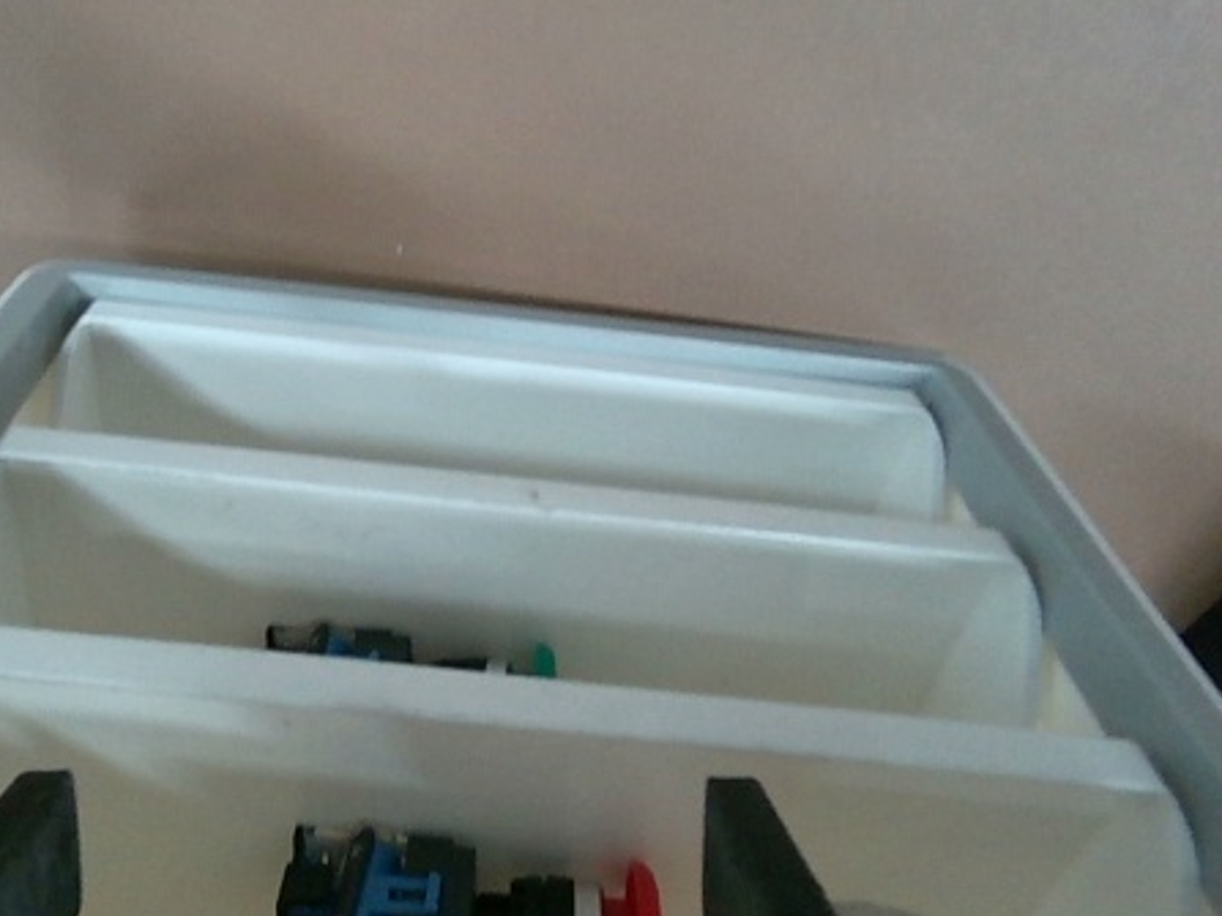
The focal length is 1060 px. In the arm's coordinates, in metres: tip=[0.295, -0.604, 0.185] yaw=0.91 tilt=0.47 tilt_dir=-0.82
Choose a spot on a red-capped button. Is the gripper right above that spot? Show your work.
Red-capped button: pixel (479, 914)
Where the gripper would land: (393, 835)
Gap right in the image ≈ 0.011 m
Gap up in the image ≈ -0.058 m
Image right, in the arm's axes = (cos(yaw), sin(yaw)) = (cos(0.91), sin(0.91)) = (0.614, 0.790)
Image up, in the arm's axes = (-sin(yaw), cos(yaw)) = (-0.790, 0.614)
Move = gap right × image right + gap up × image up = 0.011 × (0.614, 0.790) + (-0.058) × (-0.790, 0.614) = (0.053, -0.027) m
Target = tip + move = (0.295, -0.604) + (0.053, -0.027) = (0.348, -0.631) m
Distance to move = √(0.053² + (-0.027)²) = 0.059 m
Lined up (within 0.02 m)? 0.059 ≥ 0.02, so no
